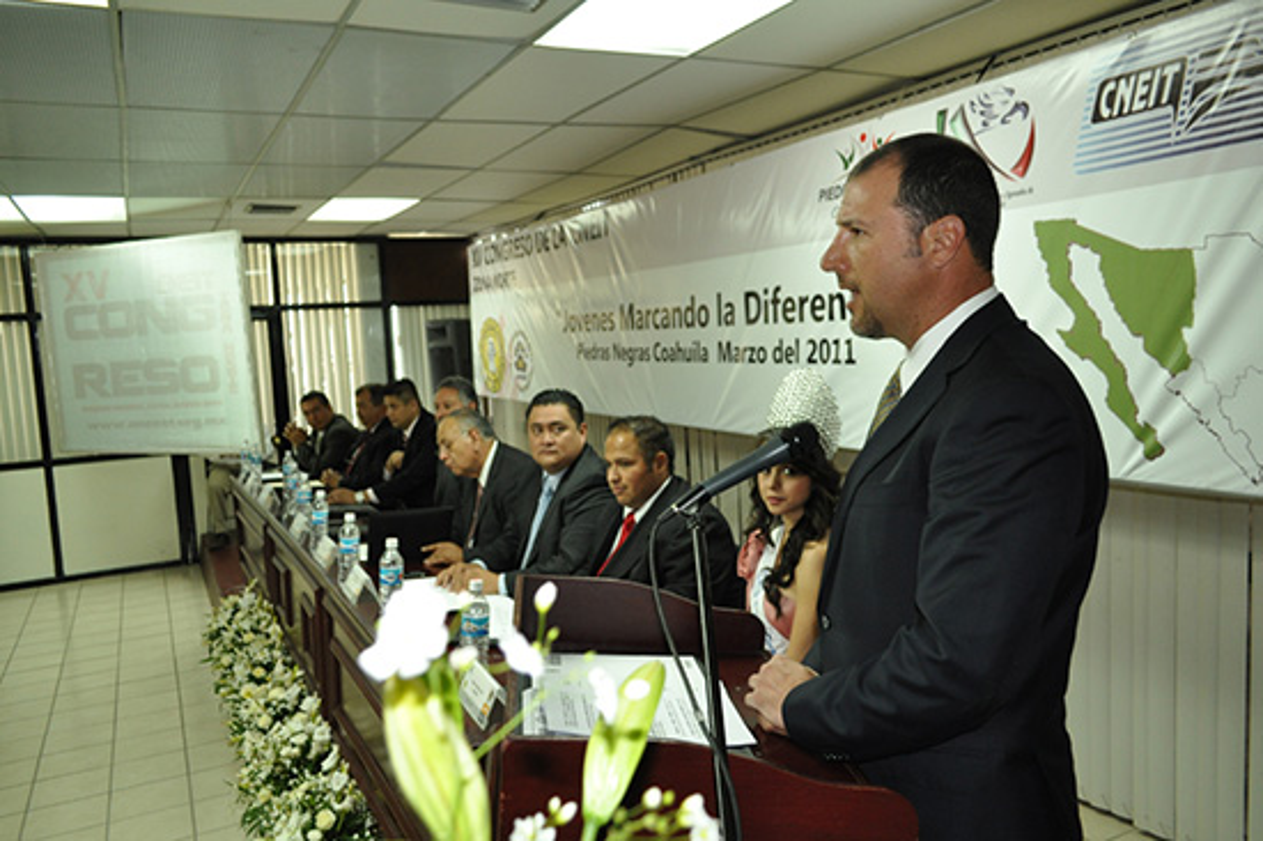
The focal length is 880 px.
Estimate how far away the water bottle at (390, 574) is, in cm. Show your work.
Edge pixels: (388, 537), (387, 602)
Actual span: about 19.0 cm
Span in pixels = sqrt((388 - 387)^2 + (602 - 537)^2) = 65 px
Depth = focal length * actual span / span in pixels = 880 * 19.0 / 65 = 257.2 cm
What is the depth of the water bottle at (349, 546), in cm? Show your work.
Edge pixels: (346, 511), (346, 578)
Actual span: about 23.3 cm
Span in pixels = 578 - 511 = 67 px
Depth = focal length * actual span / span in pixels = 880 * 23.3 / 67 = 306.0 cm
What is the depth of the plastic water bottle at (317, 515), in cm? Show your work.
Edge pixels: (317, 488), (314, 548)
Actual span: about 25.9 cm
Span in pixels = sqrt((317 - 314)^2 + (548 - 488)^2) = 60 px
Depth = focal length * actual span / span in pixels = 880 * 25.9 / 60 = 379.9 cm
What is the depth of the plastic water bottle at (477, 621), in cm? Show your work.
Edge pixels: (480, 579), (480, 662)
Actual span: about 17.9 cm
Span in pixels = 662 - 579 = 83 px
Depth = focal length * actual span / span in pixels = 880 * 17.9 / 83 = 189.8 cm
